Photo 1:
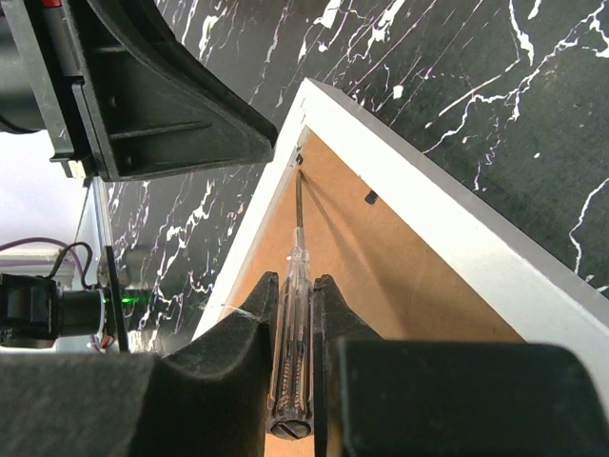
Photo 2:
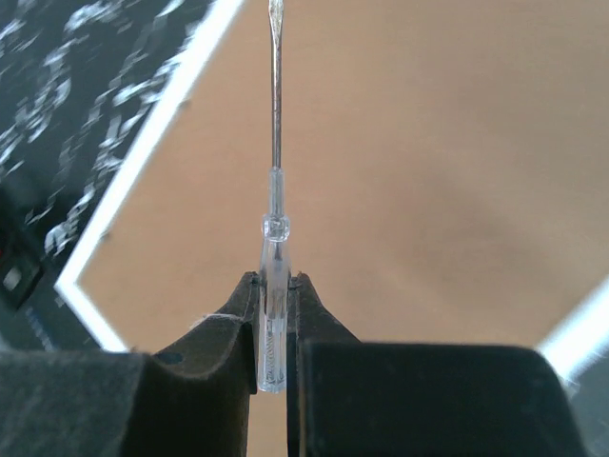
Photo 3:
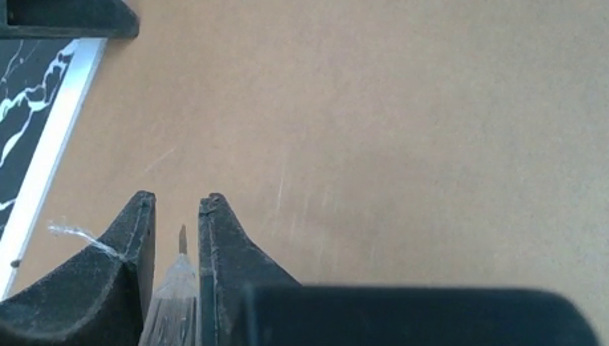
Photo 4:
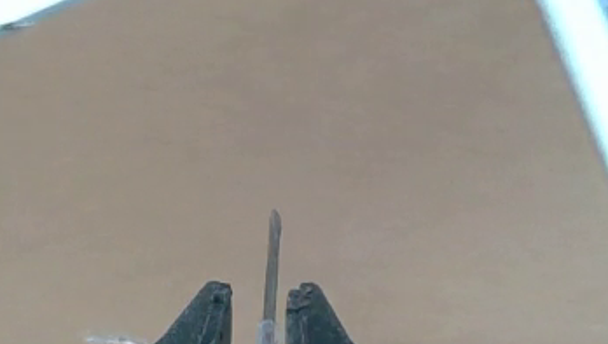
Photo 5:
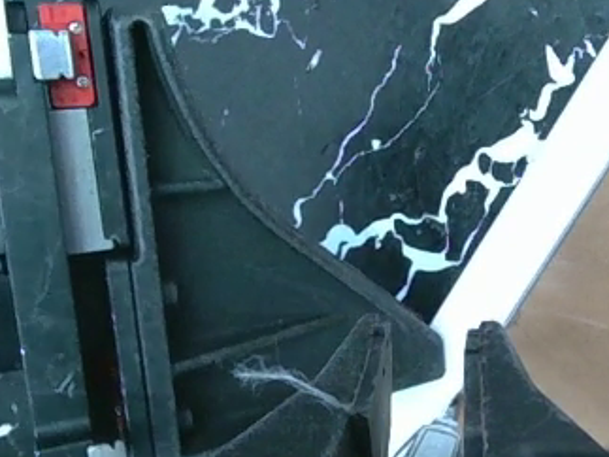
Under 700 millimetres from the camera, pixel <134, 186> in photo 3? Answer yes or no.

yes

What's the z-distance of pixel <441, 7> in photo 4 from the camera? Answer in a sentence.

The camera sees pixel <441, 7> in photo 4 at a depth of 295 millimetres.

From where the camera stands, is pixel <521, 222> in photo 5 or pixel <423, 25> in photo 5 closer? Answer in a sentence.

When pixel <521, 222> in photo 5 and pixel <423, 25> in photo 5 are compared by distance to the camera, the closer is pixel <521, 222> in photo 5.

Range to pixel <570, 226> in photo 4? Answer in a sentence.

The distance between the lens and pixel <570, 226> in photo 4 is 267 millimetres.

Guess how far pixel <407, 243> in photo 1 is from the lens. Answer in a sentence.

Seen from the camera, pixel <407, 243> in photo 1 lies at a depth of 155 millimetres.

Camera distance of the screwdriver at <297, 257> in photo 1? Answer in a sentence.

Along the camera's viewing axis, the screwdriver at <297, 257> in photo 1 is 158 millimetres out.

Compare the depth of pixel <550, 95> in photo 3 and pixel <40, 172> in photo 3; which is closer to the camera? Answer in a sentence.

Of pixel <550, 95> in photo 3 and pixel <40, 172> in photo 3, the lower depth value goes to pixel <550, 95> in photo 3.

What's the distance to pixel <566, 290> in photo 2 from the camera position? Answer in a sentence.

Seen from the camera, pixel <566, 290> in photo 2 lies at a depth of 231 millimetres.

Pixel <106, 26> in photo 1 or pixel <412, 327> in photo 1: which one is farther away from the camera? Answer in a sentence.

Between pixel <412, 327> in photo 1 and pixel <106, 26> in photo 1, the one that lies farther from the camera is pixel <106, 26> in photo 1.

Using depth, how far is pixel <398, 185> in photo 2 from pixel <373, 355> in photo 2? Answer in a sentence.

A string stretched from pixel <398, 185> in photo 2 to pixel <373, 355> in photo 2 would measure 244 millimetres.

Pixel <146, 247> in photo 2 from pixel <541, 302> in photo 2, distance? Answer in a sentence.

The estimated distance from pixel <541, 302> in photo 2 to pixel <146, 247> in photo 2 is 296 millimetres.

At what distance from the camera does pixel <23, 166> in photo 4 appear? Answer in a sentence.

By my estimate, pixel <23, 166> in photo 4 is 321 millimetres from the camera.

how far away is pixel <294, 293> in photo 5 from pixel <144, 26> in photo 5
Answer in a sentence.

In the real scene, pixel <144, 26> in photo 5 and pixel <294, 293> in photo 5 are separated by 69 millimetres, point to point.

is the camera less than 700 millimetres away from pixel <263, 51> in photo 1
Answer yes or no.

yes

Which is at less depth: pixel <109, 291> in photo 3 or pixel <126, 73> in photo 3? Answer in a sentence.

Pixel <109, 291> in photo 3 and pixel <126, 73> in photo 3 differ in depth, and the closer of them is pixel <109, 291> in photo 3.

